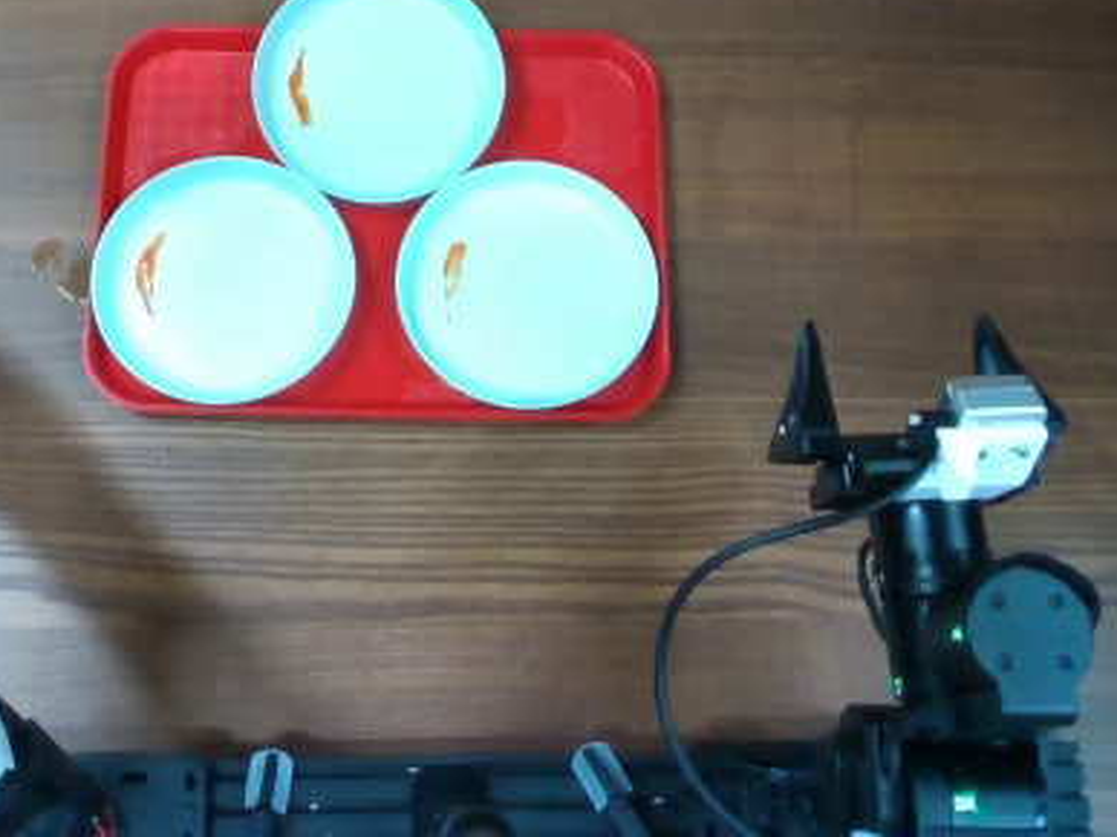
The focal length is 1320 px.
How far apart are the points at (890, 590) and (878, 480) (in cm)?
5.9
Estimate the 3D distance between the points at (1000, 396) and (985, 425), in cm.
1.8
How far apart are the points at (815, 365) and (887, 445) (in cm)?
5.9
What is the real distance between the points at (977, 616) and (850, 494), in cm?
12.5
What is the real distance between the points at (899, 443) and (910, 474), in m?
0.02
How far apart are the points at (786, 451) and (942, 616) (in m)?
0.12
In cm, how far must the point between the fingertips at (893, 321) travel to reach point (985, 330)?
4.9
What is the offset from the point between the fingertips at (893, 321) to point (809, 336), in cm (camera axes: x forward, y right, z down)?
-1.4, -5.2, 0.8
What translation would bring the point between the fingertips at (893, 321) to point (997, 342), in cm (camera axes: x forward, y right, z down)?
-2.1, 4.9, 1.1
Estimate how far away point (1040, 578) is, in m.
0.59
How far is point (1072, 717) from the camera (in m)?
0.58
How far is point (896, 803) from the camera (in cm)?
63.7
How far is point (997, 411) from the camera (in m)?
0.74
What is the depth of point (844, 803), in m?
0.71
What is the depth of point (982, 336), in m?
0.74
